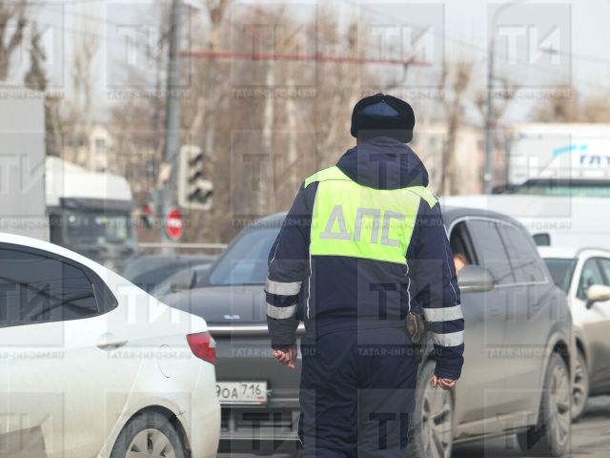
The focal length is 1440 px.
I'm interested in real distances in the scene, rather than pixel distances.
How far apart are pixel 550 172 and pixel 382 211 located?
19428mm

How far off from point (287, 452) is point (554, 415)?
2.64 m

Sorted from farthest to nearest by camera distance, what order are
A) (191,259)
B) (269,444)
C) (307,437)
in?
(191,259) > (269,444) > (307,437)

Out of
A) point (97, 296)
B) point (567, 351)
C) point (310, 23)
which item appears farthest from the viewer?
point (310, 23)

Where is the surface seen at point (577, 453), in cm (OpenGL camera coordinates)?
(211, -174, -1110)

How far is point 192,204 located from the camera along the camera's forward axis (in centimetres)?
2385

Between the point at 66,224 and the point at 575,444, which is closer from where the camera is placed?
the point at 575,444

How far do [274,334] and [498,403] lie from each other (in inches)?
168

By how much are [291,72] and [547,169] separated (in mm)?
25947

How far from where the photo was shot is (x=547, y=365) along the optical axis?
10.8 meters

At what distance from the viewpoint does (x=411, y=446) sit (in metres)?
8.53

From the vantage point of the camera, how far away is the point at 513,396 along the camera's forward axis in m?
10.2

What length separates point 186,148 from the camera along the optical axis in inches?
953

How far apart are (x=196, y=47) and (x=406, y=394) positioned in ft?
126

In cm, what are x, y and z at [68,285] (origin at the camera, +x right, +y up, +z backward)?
(-113, -27, -686)

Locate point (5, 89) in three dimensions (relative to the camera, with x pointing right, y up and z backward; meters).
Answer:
(-2.84, 1.32, -13.63)

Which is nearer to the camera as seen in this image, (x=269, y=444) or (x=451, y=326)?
(x=451, y=326)

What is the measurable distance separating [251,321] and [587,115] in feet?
186

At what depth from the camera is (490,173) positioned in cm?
4219

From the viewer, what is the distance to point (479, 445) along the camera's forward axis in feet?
39.5

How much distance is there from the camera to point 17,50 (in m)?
43.7

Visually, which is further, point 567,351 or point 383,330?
point 567,351

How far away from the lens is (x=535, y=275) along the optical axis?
11.1 m
